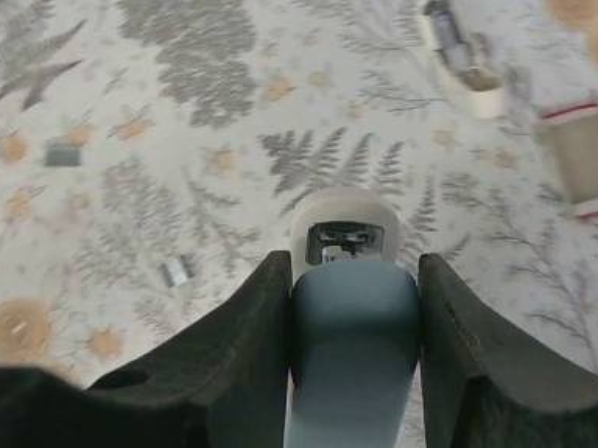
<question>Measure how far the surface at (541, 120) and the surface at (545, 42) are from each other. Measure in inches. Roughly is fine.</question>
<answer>2 in</answer>
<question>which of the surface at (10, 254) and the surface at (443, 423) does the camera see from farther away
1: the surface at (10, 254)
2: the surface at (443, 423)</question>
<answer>1</answer>
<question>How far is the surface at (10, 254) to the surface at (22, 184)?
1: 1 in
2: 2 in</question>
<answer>2</answer>
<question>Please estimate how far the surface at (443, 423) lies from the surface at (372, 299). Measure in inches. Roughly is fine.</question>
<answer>1 in</answer>
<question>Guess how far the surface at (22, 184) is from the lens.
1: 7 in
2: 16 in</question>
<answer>2</answer>
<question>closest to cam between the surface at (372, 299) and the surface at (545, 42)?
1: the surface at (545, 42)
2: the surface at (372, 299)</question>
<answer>2</answer>
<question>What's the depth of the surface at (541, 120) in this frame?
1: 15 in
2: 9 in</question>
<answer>1</answer>
